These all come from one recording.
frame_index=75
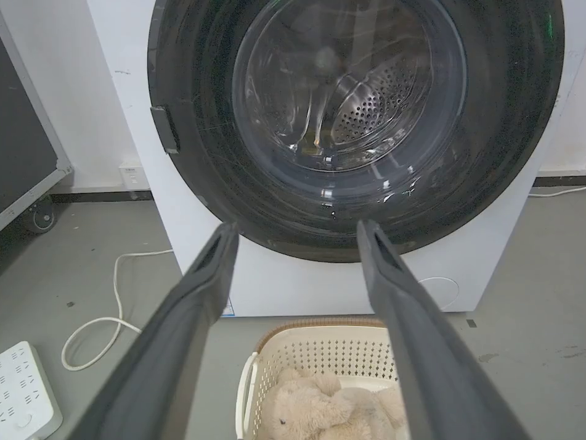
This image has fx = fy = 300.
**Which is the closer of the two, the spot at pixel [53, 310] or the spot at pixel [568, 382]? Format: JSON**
{"estimate": "spot at pixel [568, 382]"}

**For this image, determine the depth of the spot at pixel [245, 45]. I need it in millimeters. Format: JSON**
{"estimate_mm": 369}

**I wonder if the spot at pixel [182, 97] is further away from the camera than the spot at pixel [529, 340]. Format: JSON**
{"estimate": false}

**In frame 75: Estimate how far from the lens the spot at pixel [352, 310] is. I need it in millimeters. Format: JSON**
{"estimate_mm": 643}

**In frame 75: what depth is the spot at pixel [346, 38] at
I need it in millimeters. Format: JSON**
{"estimate_mm": 368}

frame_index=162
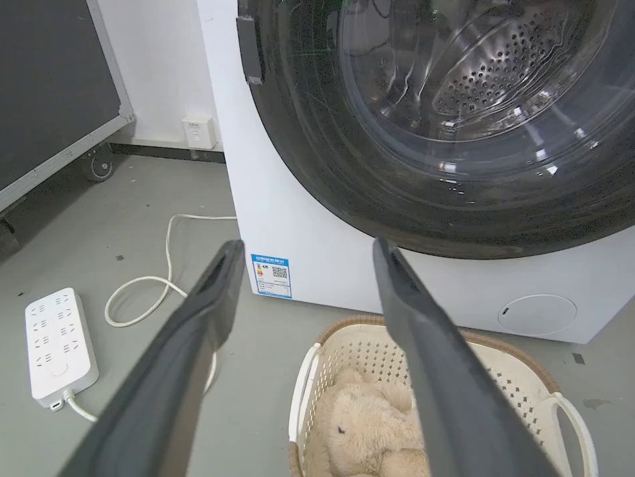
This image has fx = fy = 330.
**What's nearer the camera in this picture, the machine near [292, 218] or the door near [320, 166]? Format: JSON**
{"estimate": "door"}

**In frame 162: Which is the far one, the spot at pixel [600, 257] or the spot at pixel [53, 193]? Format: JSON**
{"estimate": "spot at pixel [53, 193]"}

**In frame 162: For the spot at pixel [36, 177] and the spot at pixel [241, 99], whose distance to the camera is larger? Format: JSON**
{"estimate": "spot at pixel [36, 177]"}

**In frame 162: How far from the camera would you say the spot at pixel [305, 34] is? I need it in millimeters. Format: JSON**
{"estimate_mm": 315}

